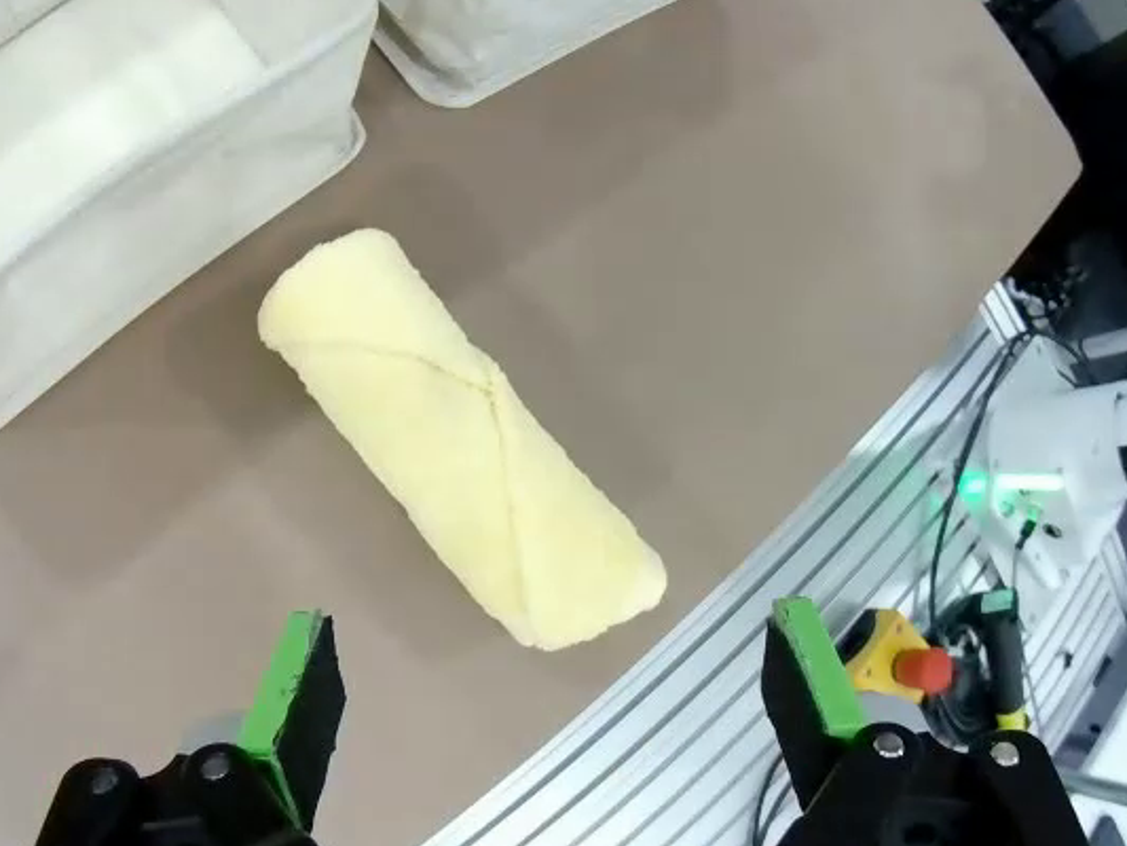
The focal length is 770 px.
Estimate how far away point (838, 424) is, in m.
0.46
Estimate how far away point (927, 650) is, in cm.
49.5
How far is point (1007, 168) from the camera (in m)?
0.51
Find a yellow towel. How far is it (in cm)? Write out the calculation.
Pixel: (538, 546)
Edges: (301, 261), (608, 627)
Size in pixels = √((608 - 301)² + (627 - 261)²) = 478 px
Actual size ≈ 22.0 cm
Depth = focal length · actual size / size in pixels = 770 · 22.0 / 478 = 35.4 cm
